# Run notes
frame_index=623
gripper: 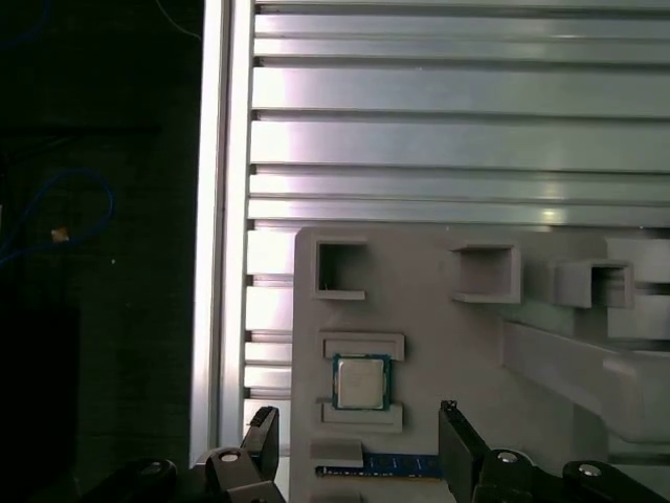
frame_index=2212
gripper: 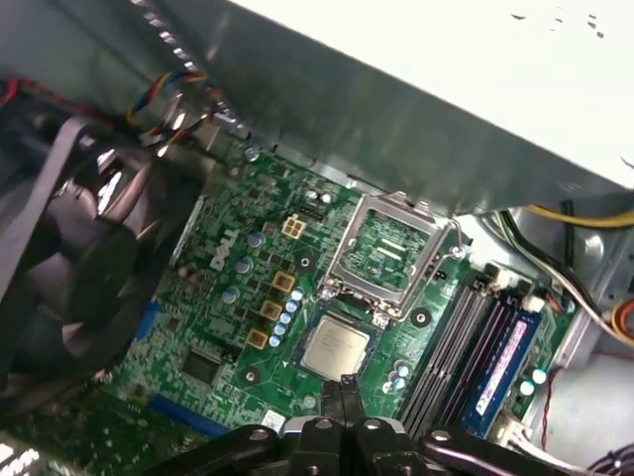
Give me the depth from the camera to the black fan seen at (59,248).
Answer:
The black fan seen at (59,248) sits about 11.8cm away.
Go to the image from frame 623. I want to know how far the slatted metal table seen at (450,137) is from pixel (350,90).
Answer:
I get 8.0cm.
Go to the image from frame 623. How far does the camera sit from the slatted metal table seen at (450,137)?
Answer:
Somewhere near 29.7cm.
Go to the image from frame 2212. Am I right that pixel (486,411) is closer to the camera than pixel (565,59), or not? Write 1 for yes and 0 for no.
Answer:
0
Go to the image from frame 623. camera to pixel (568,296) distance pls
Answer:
I'd say 26.4cm.
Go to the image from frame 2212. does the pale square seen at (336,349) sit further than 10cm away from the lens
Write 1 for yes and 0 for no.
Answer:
1
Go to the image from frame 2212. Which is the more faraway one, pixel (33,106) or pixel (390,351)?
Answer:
Probably pixel (390,351).
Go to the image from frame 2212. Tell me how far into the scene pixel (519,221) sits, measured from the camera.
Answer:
23.6cm.
